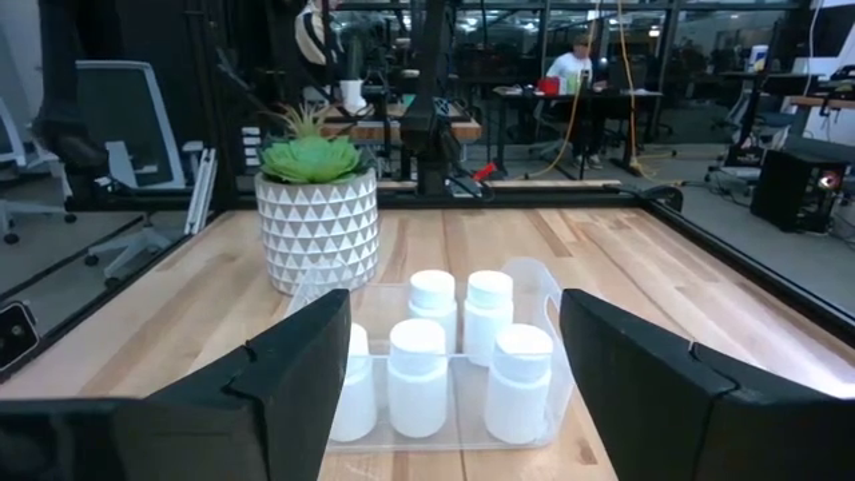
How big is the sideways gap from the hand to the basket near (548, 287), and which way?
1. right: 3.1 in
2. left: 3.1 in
1. right: 3.1 in
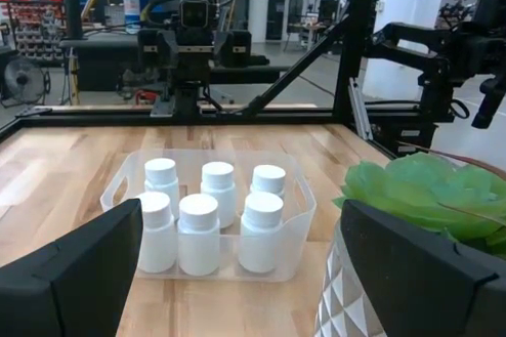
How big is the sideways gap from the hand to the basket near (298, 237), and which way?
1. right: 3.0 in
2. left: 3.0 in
1. right: 3.0 in
